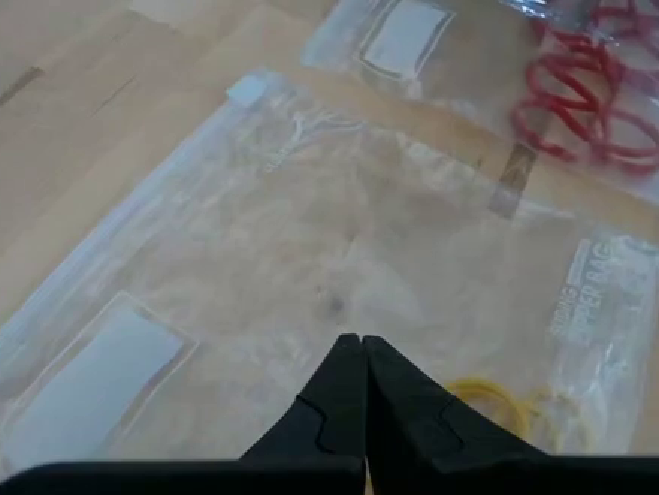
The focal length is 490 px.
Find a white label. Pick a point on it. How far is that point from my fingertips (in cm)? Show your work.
Where the fingertips would meet: pixel (361, 359), depth ≈ 11.0 cm
White label: pixel (78, 409), depth ≈ 12.0 cm
Forward = object depth - fingertip depth = 12.0 - 11.0 = 1.0 cm
Right of the fingertips ≈ -7.0 cm
Down from the fingertips ≈ 1.5 cm
Straight-line distance = sqrt(forward^2 + right^2 + down^2) = sqrt(1.0^2 + (-7.0)^2 + 1.5^2) = 7.2 cm
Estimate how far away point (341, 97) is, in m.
0.187
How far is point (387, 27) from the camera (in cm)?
21.3
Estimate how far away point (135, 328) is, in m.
0.132
